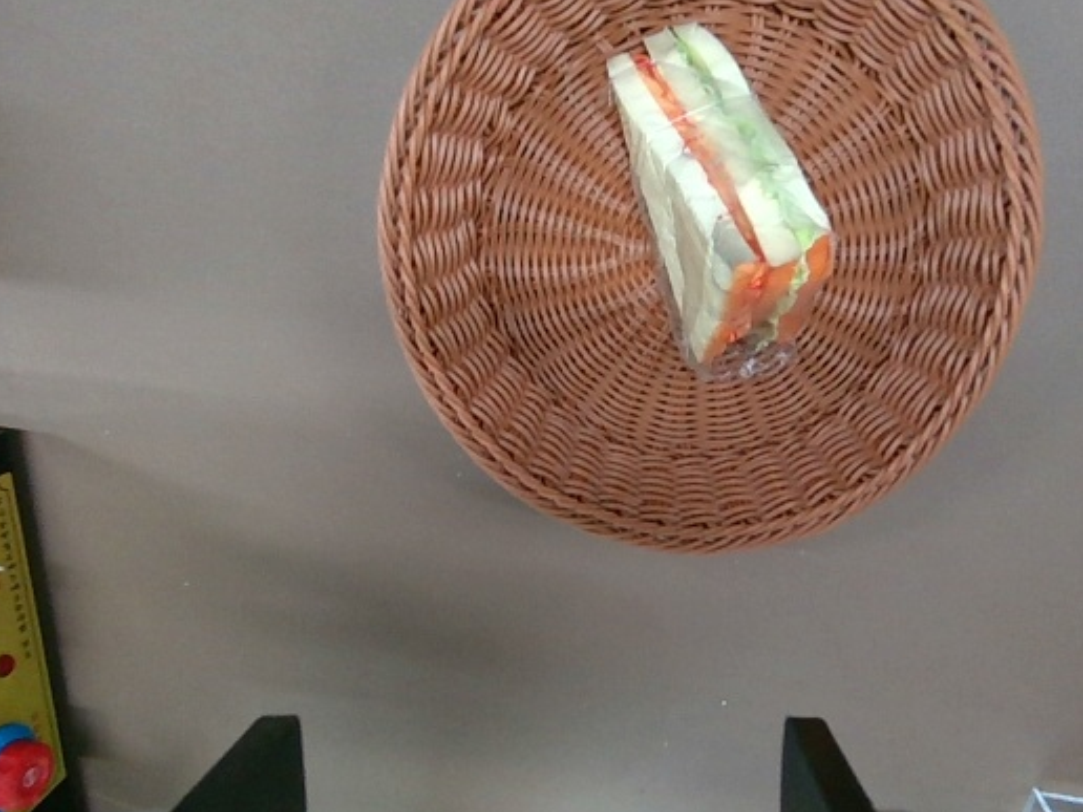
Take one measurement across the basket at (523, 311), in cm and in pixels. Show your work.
True span ≈ 29.2 cm
Opposite edges: (380, 252), (1037, 252)
Span in the image = 1037 − 380 = 657 px
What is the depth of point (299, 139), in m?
0.416
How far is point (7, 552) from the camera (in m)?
0.487
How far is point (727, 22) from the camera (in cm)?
36.8
